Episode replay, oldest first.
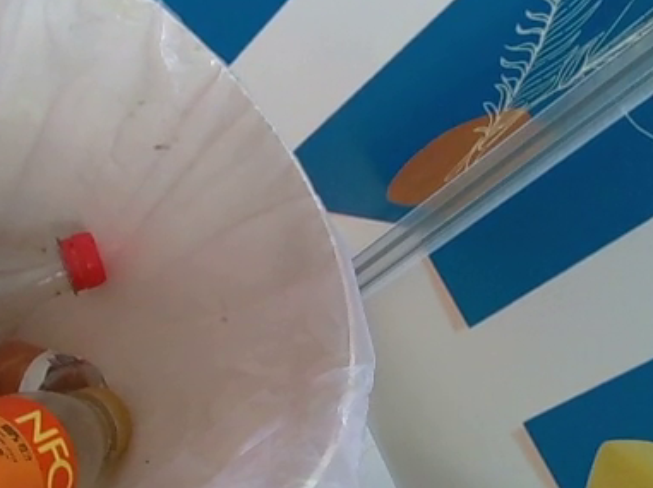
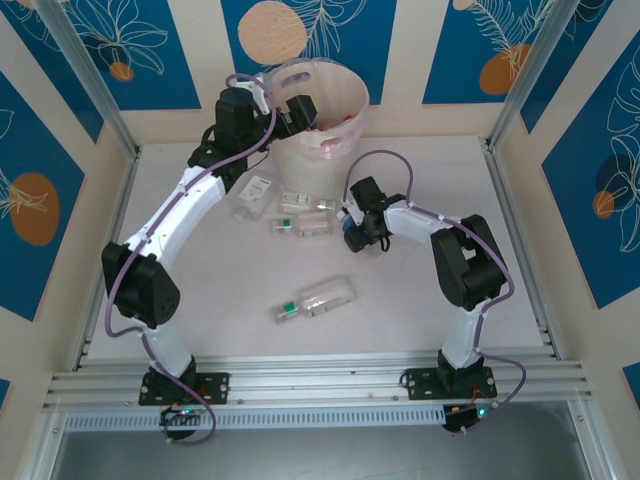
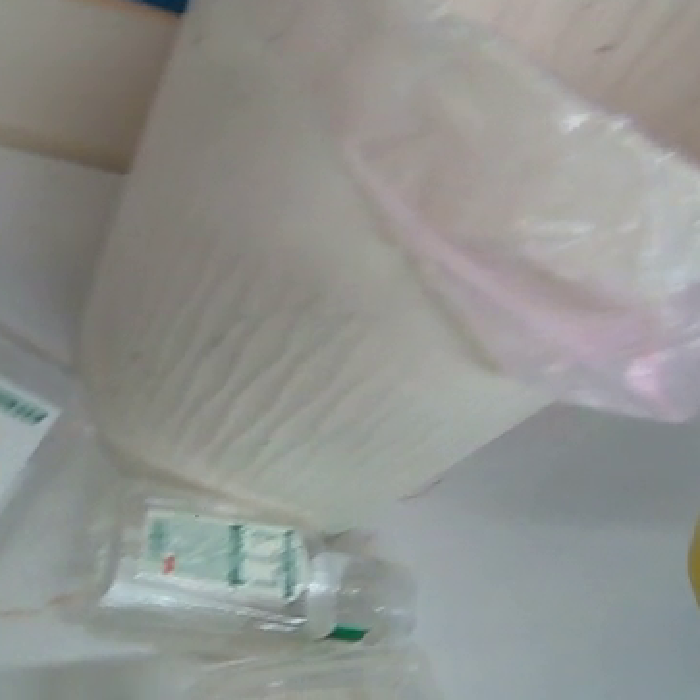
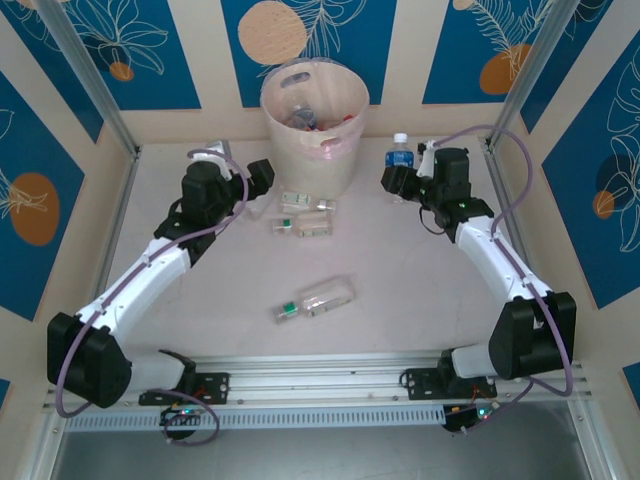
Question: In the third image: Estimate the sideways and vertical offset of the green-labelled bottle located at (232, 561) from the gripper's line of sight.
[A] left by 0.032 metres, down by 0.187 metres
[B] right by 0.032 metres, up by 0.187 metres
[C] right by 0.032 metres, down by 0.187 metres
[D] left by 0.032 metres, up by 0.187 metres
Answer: [A]

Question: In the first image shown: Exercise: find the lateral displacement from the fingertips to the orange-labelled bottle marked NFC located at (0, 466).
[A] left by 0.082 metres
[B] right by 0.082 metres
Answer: [A]

